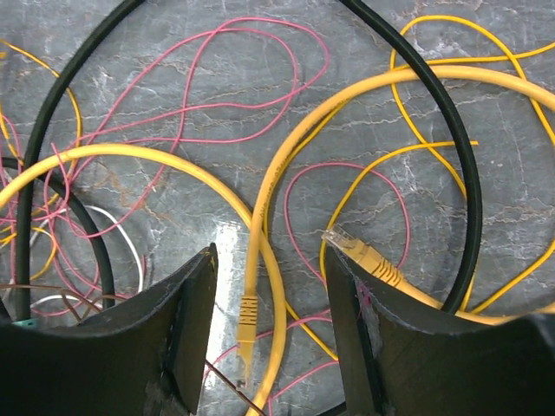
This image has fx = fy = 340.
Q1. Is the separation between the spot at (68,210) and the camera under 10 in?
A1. Yes

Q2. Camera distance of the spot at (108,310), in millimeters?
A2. 83 mm

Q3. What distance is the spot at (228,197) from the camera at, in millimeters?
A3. 181 mm

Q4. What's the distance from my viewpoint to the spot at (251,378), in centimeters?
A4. 18.0 cm

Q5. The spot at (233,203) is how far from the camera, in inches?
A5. 7.1 in

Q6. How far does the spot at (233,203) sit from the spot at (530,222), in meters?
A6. 0.149 m

